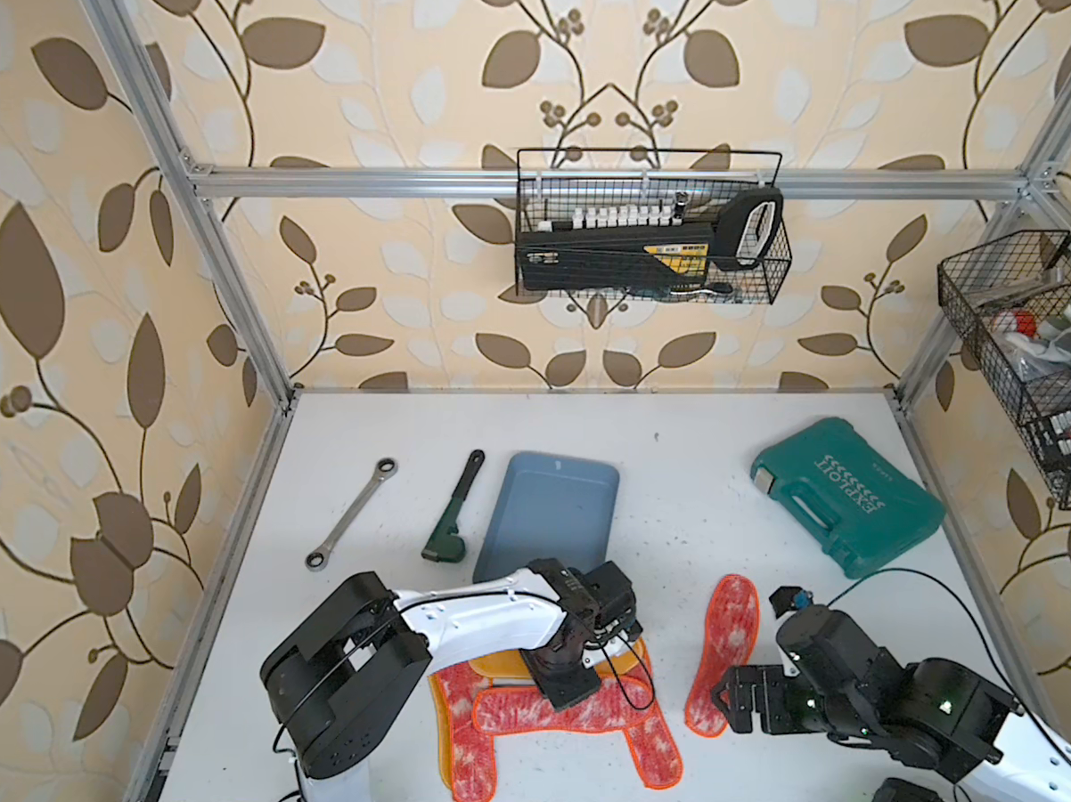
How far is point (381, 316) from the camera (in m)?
1.133
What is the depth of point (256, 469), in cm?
118.5
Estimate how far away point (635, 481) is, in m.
1.100
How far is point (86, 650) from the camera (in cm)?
77.5
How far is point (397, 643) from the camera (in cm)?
47.2
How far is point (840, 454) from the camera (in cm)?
107.5
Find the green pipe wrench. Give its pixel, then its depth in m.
(446, 544), 1.011 m
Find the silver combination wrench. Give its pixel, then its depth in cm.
(317, 561), 100.2 cm
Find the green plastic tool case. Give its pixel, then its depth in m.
(870, 515), 0.999 m
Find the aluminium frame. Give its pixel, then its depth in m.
(270, 376), 1.206 m
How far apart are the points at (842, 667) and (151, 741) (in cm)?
88.5
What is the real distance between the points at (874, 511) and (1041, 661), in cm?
30.5
